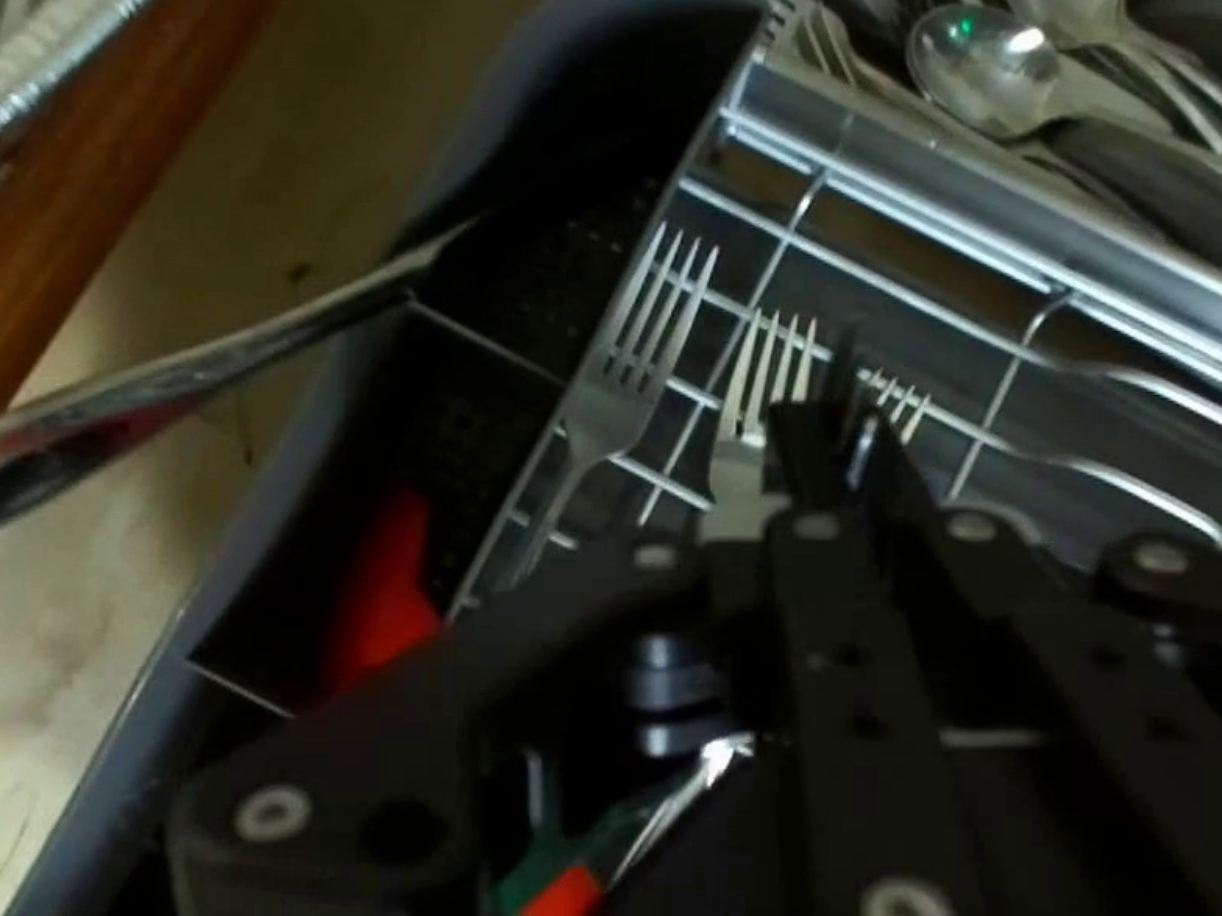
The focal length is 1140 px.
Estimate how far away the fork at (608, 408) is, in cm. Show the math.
Real size ≈ 2.7 cm
Edge pixels: (570, 389), (645, 428)
Apparent size = √((645 − 570)² + (428 − 389)²) = 85 px
Depth = focal length × real size ÷ apparent size = 1140 × 2.7 ÷ 85 = 36.2 cm
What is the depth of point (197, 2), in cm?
34.2
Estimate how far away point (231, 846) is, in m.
0.081
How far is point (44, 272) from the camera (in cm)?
33.5
